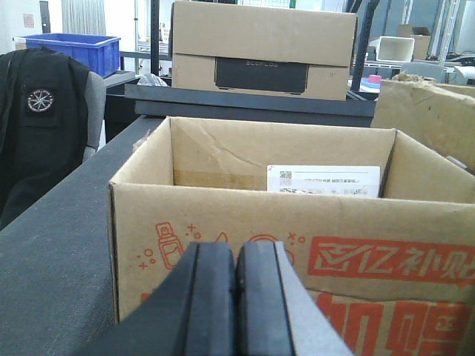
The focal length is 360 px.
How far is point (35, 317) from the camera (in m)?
0.29
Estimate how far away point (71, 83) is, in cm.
106.6
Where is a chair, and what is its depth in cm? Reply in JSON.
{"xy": [40, 119], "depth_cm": 104.6}
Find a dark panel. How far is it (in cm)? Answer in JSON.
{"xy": [261, 76], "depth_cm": 97.2}
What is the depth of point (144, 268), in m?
0.21
